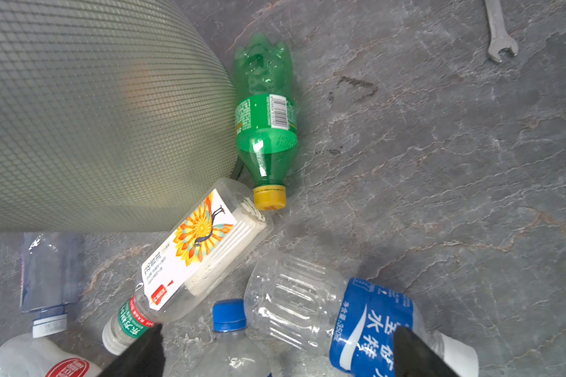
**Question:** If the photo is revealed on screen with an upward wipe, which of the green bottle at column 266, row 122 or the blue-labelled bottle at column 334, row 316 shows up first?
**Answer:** the blue-labelled bottle

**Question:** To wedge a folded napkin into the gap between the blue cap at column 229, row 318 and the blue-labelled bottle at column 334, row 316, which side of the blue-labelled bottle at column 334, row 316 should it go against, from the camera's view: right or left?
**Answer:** left

